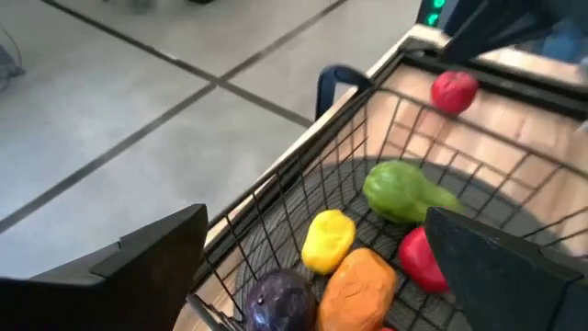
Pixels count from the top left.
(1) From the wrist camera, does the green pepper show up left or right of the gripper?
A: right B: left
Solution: A: right
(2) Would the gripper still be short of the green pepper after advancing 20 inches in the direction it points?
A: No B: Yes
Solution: A: No
